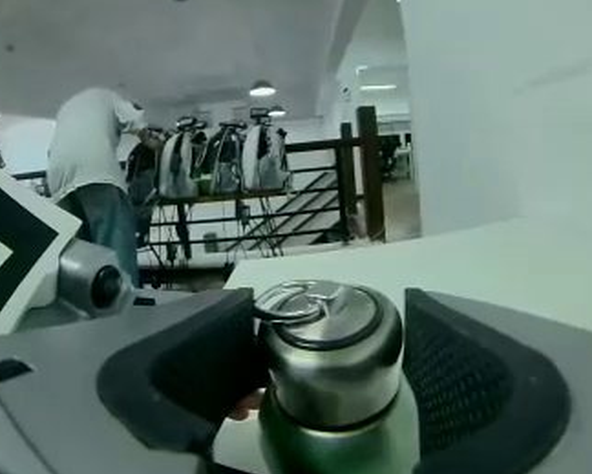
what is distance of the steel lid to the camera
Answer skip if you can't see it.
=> approximately 90 mm
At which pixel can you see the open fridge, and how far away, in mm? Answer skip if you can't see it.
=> skip
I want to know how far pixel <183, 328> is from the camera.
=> approximately 74 mm
